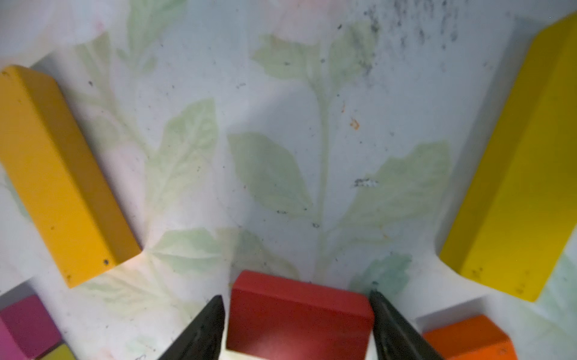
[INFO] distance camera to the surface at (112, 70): 9.4 cm
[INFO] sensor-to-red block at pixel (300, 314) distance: 8.2 cm
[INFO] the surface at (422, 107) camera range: 8.3 cm
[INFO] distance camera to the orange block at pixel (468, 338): 8.4 cm
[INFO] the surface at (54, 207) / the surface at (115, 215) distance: 2.2 cm
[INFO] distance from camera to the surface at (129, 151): 9.8 cm
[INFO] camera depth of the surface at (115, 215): 9.7 cm
